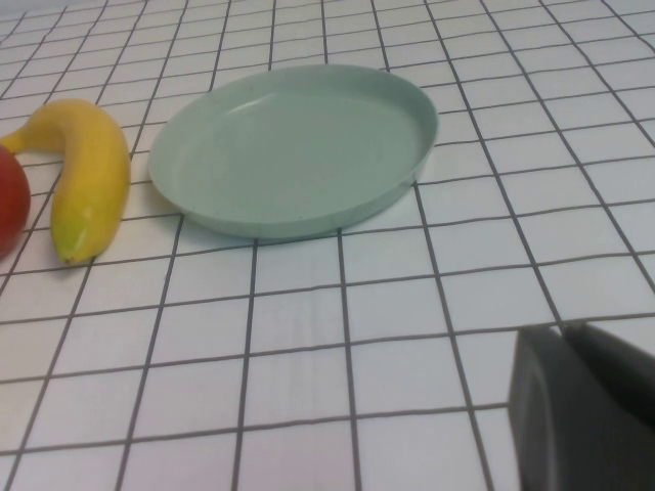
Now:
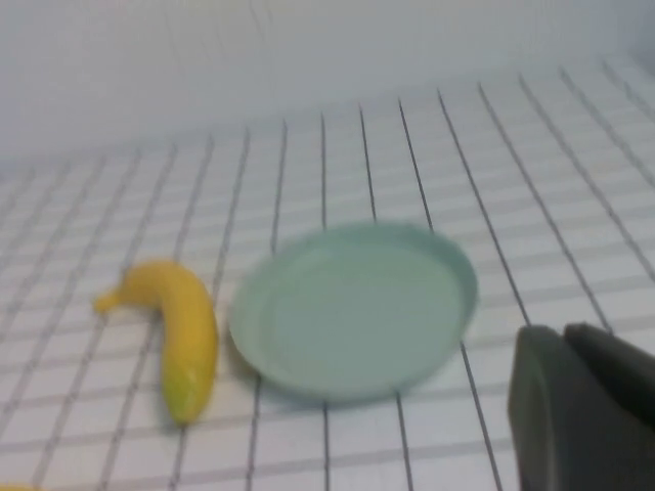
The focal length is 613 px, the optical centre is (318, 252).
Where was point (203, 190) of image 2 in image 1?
[135, 42]
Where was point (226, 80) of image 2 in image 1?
out of view
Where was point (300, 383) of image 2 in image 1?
[226, 215]
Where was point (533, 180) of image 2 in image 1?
[506, 33]
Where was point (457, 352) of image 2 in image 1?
[410, 192]
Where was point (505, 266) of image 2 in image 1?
[469, 112]
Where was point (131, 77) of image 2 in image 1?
out of view
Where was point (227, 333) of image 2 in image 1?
[148, 176]
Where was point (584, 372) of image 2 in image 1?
on the gripper
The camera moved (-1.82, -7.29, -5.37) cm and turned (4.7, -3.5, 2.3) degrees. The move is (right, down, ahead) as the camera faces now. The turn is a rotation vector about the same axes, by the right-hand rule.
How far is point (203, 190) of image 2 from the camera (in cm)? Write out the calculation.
Match in image 1: (135, 42)
Lens distortion: small
With the camera's turn undone = (135, 42) rotated by (-4.7, 3.5, -2.3) degrees = (172, 106)
Disparity in y = 106 − 190 = -84 px
Pixels from centre = 106 − 252 = -146 px
Depth = (focal length × move down − pixels from centre × move ahead) ÷ disparity = (613 × (-7.29) − (-146) × (-5.37)) ÷ (-84) = (-4468.77 − 784.02) ÷ (-84) = -5252.79 ÷ (-84) = 62.5 cm
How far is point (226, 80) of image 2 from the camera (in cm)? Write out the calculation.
Match in image 1: out of view, so can't triangulate
Depth by eye ≈ 69.3 cm
